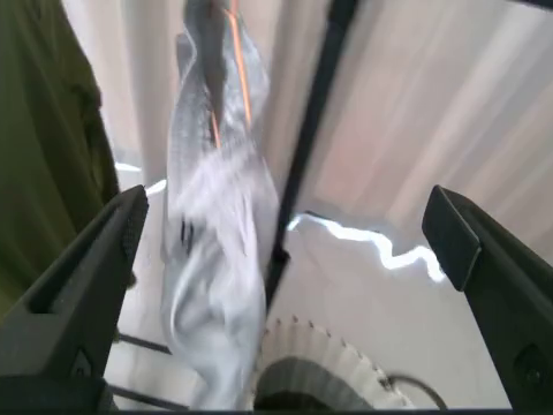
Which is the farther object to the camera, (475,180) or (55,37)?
(475,180)

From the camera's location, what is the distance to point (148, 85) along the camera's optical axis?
1207mm

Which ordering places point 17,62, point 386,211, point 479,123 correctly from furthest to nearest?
point 386,211, point 479,123, point 17,62

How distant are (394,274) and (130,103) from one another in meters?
1.18

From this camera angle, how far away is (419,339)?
131.4 cm

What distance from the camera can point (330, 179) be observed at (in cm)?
138.5

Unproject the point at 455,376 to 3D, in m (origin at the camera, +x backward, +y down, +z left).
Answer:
(-1.254, 0.562, -0.595)

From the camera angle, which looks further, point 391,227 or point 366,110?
point 391,227

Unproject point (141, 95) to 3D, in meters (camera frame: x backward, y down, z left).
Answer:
(-1.237, -0.381, 0.459)

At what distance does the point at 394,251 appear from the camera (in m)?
1.51

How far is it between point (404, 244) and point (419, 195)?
24.7 cm

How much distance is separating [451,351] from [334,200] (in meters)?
0.67

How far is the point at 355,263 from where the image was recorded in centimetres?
146.4

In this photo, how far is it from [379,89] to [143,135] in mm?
890

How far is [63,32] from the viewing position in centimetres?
45.1

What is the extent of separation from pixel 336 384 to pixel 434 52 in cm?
84.8

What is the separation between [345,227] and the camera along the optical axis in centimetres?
155.9

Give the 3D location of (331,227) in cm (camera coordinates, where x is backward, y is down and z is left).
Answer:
(-154.3, 8.2, -22.3)

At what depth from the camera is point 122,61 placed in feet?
3.92

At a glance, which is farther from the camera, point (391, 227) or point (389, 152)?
point (391, 227)

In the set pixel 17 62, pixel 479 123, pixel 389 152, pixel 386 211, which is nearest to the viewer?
pixel 17 62

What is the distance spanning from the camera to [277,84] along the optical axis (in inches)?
42.74

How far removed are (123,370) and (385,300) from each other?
916mm
